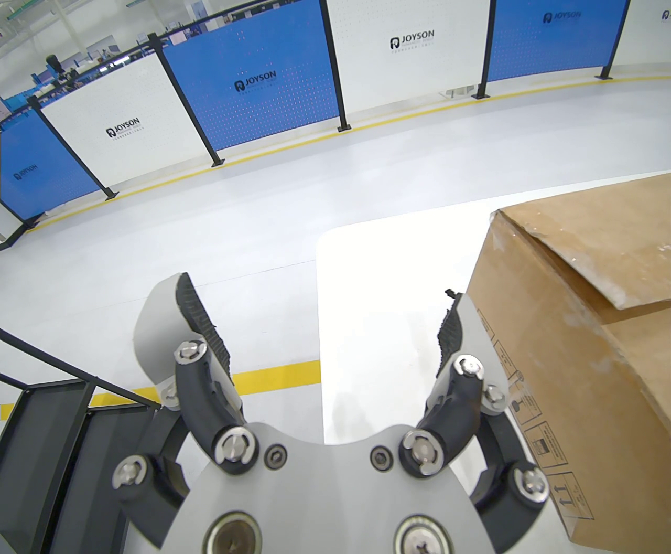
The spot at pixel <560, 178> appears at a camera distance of 1.54 m.
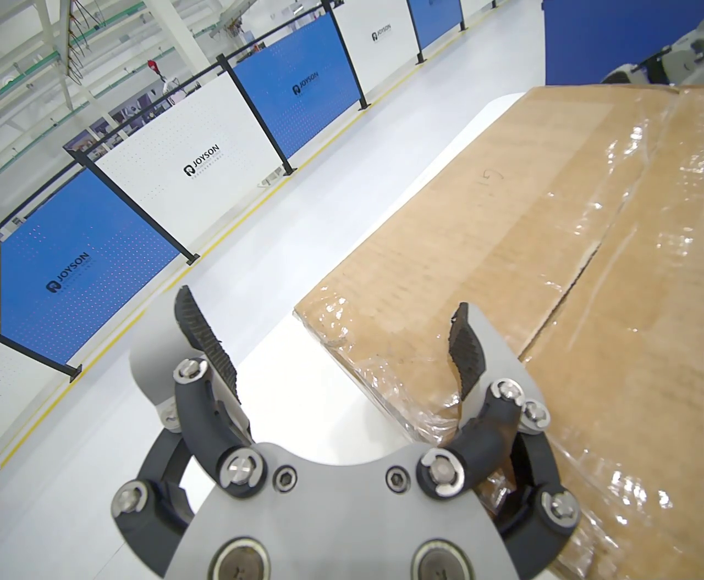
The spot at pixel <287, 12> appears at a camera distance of 5.72 m.
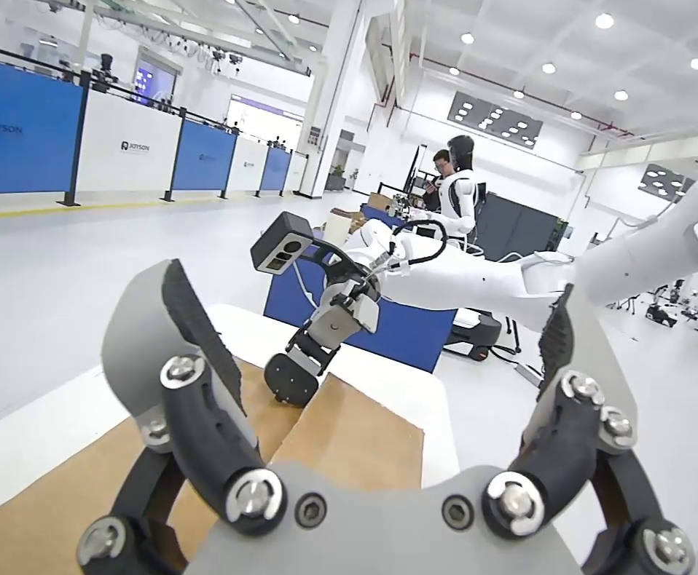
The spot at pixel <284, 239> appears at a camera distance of 0.35 m.
